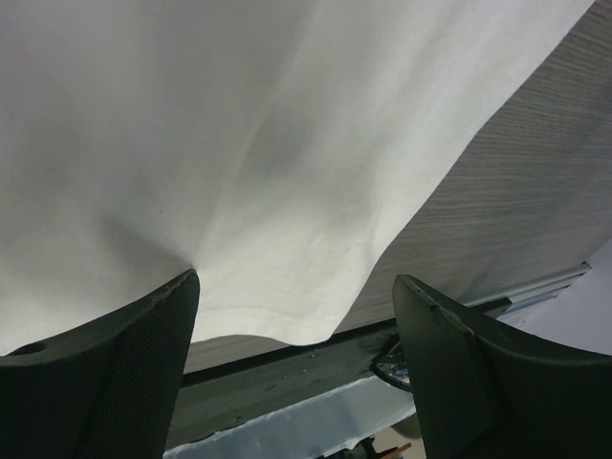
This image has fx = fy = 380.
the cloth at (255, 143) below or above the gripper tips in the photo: above
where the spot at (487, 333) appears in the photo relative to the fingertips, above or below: below
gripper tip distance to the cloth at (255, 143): 5 centimetres
